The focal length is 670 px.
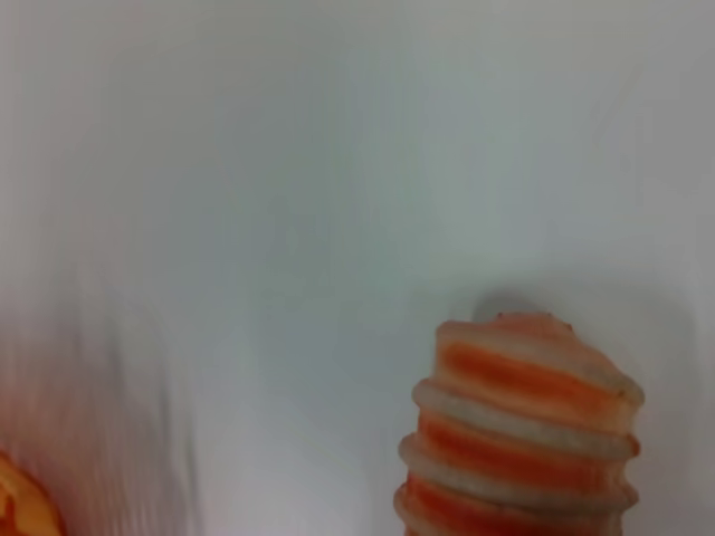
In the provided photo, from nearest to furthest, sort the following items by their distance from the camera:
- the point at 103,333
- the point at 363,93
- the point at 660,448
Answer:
the point at 660,448
the point at 363,93
the point at 103,333

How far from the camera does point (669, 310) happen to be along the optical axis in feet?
0.607

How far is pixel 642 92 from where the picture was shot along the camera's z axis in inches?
7.40

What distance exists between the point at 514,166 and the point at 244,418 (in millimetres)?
126

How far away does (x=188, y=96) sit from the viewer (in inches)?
9.84

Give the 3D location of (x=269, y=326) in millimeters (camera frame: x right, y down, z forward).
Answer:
(-33, 20, 235)

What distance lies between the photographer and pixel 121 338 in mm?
261

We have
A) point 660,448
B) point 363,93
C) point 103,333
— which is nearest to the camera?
point 660,448

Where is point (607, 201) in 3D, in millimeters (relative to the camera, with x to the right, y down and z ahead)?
(68, -19, 191)

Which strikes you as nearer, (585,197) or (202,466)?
(585,197)

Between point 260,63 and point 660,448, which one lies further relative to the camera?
point 260,63

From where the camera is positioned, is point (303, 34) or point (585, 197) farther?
point (303, 34)

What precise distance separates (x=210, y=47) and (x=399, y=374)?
136 mm

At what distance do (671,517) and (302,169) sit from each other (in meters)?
0.152

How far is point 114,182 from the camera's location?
0.863 feet

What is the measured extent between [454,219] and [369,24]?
7.0 cm

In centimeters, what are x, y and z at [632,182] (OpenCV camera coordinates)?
(7.4, -2.4, 18.9)

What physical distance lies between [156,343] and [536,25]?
17.1cm

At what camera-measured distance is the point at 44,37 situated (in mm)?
277

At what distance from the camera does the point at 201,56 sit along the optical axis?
248mm

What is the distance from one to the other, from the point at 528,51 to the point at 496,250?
0.059 metres

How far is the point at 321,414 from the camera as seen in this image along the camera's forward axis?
226mm

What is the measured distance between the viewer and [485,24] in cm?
20.6
